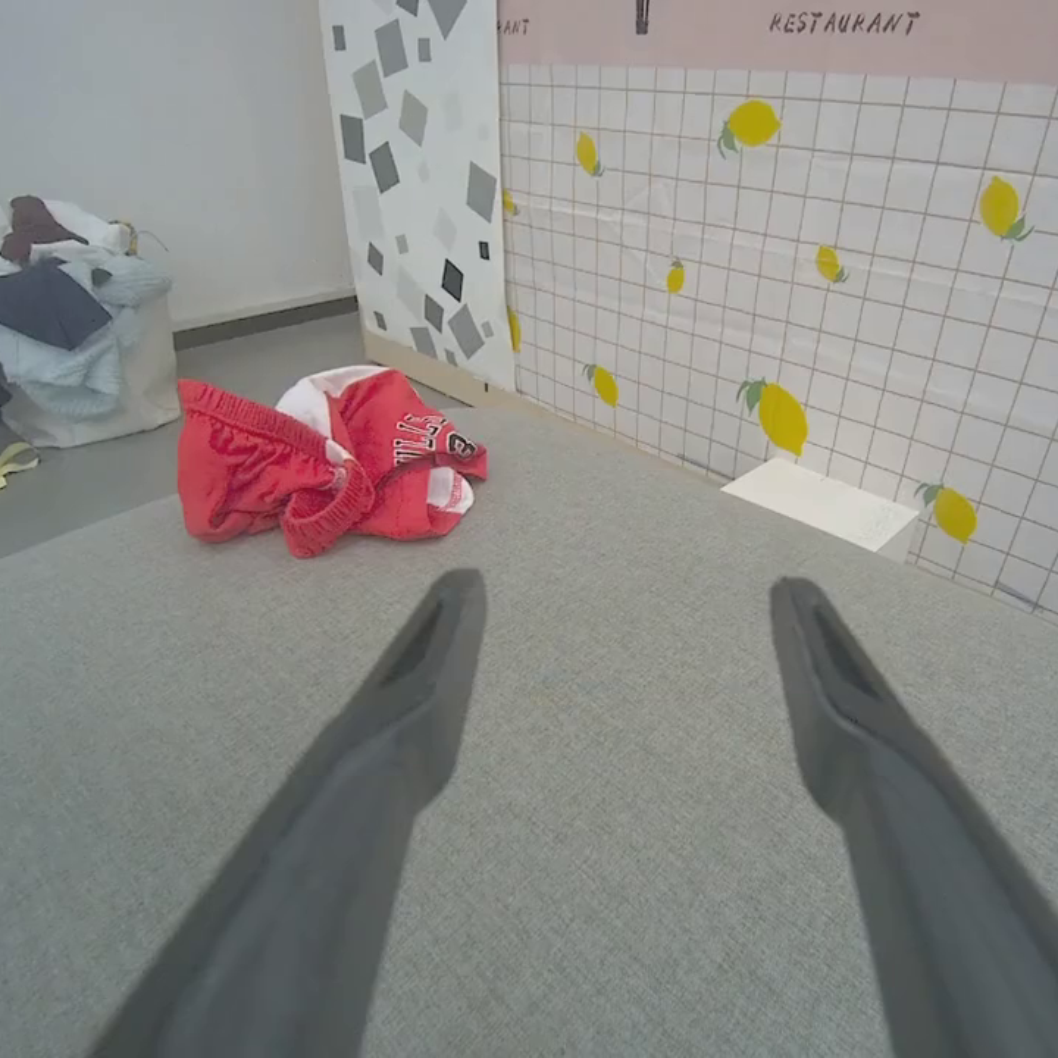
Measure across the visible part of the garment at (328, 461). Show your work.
Physical span ≈ 18.3 cm
Edge pixels: (178, 473), (483, 450)
Span in pixels = √((483 − 178)² + (473 − 450)²) = 306 px
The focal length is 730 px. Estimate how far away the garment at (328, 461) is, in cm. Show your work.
Distance from the camera = focal length × physical span ÷ span in pixels = 730 × 18.3 ÷ 306 = 43.7 cm
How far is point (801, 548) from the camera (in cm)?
45.5
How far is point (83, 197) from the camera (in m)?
1.596
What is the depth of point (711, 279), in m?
1.021
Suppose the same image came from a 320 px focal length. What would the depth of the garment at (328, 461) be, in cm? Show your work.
Distance from the camera = focal length × physical span ÷ span in pixels = 320 × 18.3 ÷ 306 = 19.1 cm
